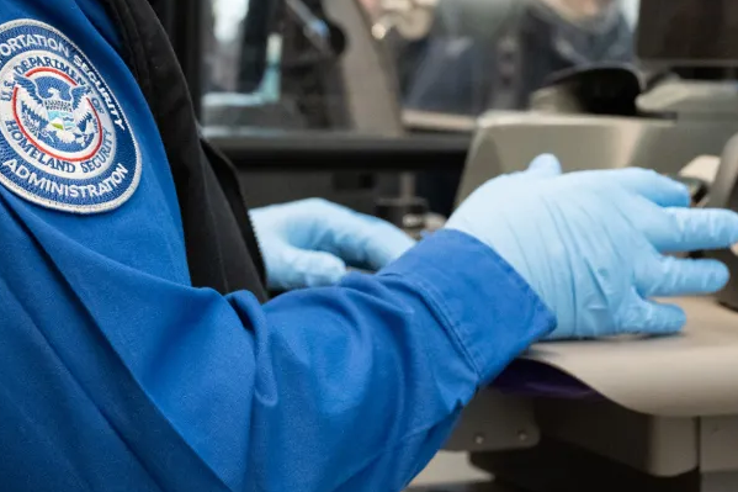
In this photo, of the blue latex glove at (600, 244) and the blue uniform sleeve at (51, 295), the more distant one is the blue latex glove.
